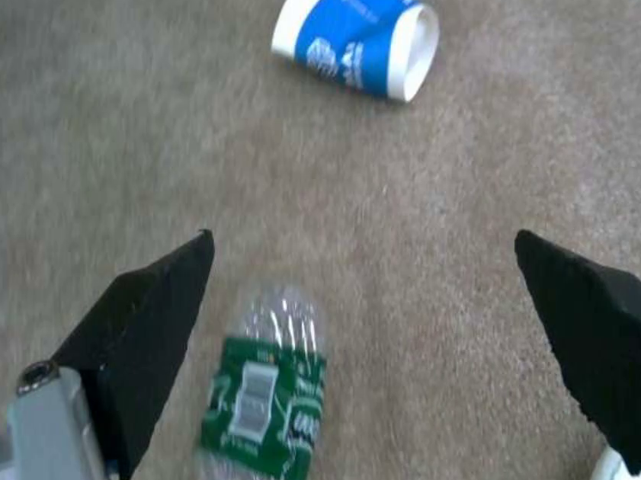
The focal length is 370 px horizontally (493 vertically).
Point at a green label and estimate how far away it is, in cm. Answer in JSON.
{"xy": [261, 422], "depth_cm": 25.3}
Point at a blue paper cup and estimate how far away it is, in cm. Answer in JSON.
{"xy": [357, 27], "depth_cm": 34.0}
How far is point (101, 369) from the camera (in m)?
0.069
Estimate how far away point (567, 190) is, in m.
0.335
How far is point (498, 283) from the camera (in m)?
0.308
